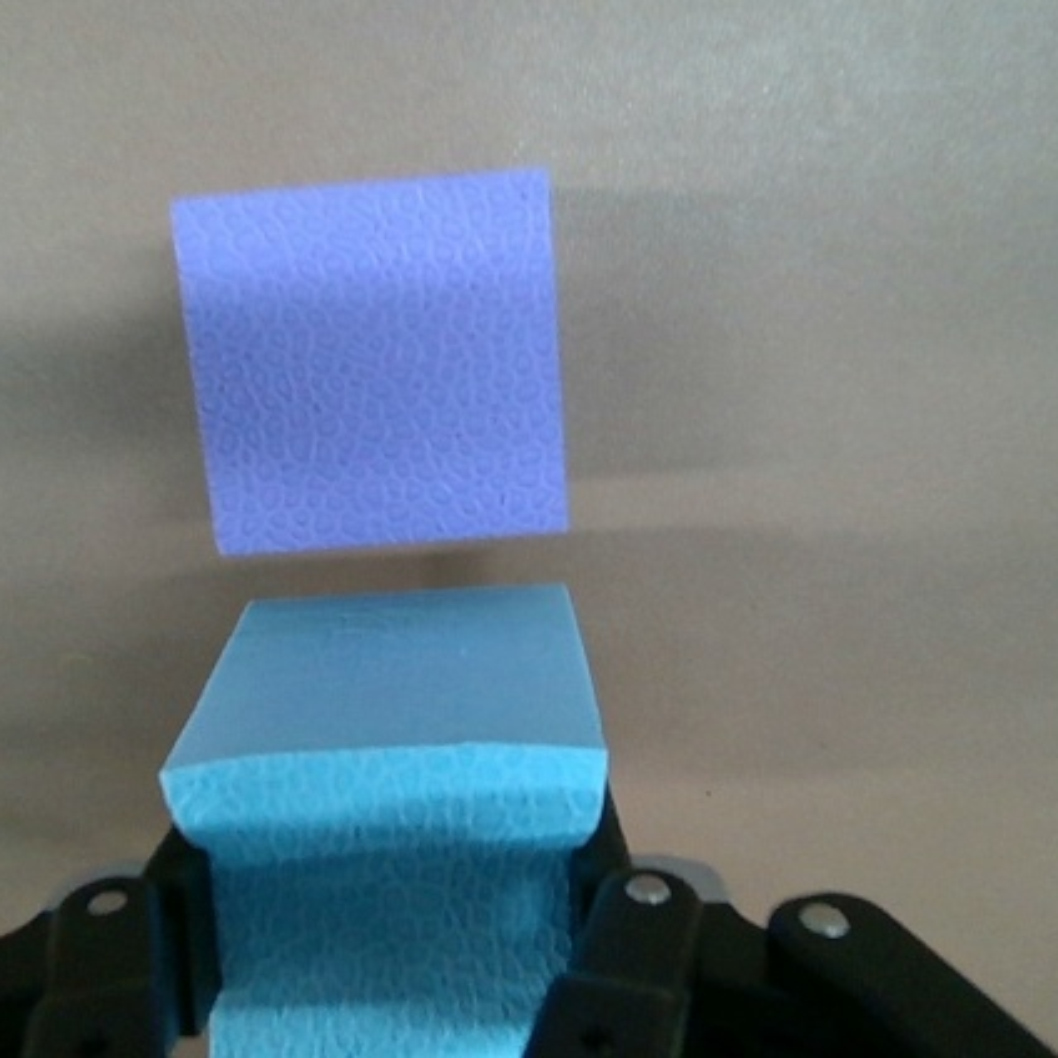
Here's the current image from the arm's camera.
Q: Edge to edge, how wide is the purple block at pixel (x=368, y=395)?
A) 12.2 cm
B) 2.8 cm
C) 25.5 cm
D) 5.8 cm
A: D)
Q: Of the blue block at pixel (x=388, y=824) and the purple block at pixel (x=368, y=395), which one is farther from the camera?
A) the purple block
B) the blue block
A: A)
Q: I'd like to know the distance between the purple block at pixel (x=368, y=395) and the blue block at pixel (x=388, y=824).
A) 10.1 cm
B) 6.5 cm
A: B)
